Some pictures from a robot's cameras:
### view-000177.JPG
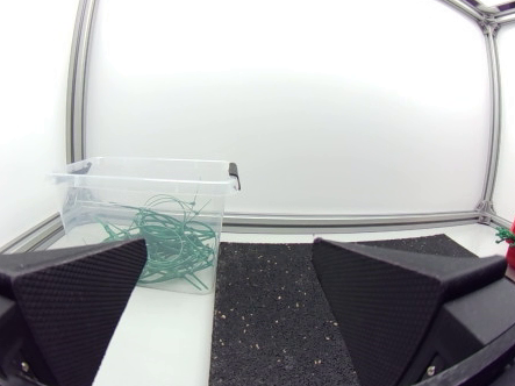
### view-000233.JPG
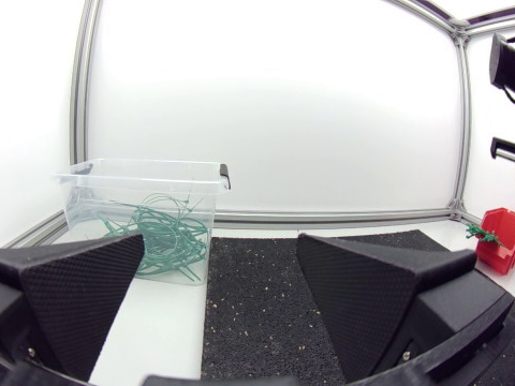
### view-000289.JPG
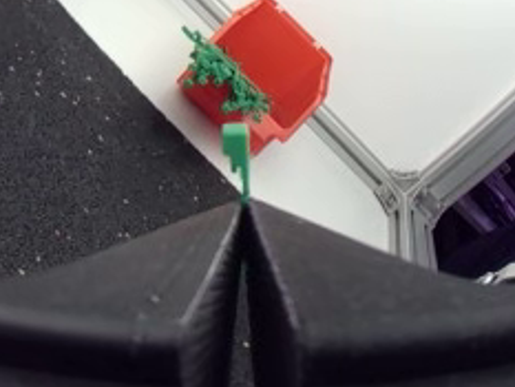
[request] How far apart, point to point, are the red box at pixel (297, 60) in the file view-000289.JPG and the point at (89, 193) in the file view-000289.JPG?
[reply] 44.6 centimeters
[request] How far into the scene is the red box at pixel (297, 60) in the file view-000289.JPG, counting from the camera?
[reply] 72.3 centimeters
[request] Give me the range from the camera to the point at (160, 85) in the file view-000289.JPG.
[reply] 57.3 centimeters
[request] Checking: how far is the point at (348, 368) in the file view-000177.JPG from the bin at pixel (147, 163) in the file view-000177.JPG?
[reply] 45.1 centimeters
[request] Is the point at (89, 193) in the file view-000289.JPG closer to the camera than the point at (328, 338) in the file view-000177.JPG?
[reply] No
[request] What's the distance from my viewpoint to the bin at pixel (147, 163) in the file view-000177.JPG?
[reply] 45.6 centimeters
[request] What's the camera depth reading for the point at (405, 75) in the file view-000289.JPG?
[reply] 81.7 centimeters
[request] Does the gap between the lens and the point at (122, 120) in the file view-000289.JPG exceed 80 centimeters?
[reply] No
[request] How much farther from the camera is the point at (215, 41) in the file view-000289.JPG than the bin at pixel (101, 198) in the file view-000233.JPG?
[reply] 24.4 centimeters
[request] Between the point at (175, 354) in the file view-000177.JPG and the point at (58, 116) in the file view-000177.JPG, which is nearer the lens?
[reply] The point at (175, 354) in the file view-000177.JPG
